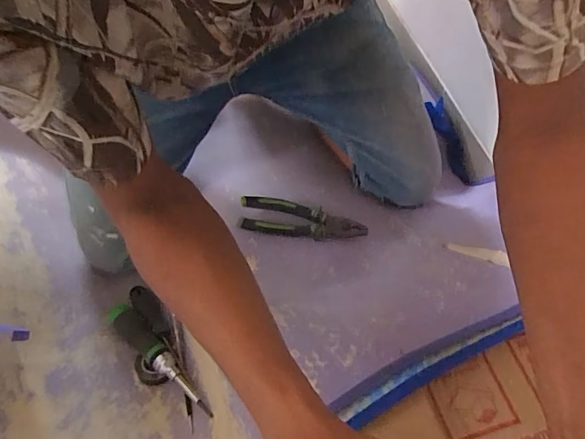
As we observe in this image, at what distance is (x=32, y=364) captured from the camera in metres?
0.530

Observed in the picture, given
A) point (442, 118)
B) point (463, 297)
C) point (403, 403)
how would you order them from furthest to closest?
point (442, 118) → point (463, 297) → point (403, 403)

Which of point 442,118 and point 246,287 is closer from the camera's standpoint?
point 246,287

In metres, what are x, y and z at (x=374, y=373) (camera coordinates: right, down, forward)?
(0.079, 0.149, 0.405)

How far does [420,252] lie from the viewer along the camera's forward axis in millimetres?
640

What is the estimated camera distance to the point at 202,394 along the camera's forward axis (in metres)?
0.562

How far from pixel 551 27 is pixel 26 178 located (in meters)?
0.797

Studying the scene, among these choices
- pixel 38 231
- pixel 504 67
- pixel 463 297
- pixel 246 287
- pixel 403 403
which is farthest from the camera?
pixel 38 231

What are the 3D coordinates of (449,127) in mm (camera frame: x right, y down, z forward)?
(304, -178, 812)

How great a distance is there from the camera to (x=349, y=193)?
2.365 ft

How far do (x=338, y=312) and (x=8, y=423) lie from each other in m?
0.395

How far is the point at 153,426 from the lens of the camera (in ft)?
1.863

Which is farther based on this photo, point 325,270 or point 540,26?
point 325,270

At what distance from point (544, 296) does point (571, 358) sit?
1.62 inches

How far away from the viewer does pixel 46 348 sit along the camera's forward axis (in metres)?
0.557

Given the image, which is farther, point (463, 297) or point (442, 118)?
point (442, 118)

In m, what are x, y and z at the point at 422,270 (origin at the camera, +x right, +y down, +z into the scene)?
(0.183, 0.071, 0.588)

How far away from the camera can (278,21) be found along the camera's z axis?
367mm

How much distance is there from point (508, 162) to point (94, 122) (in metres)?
0.304

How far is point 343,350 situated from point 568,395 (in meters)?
0.221

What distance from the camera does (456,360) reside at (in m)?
0.409

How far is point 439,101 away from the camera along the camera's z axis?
815mm

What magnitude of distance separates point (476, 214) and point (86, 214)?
2.115 feet
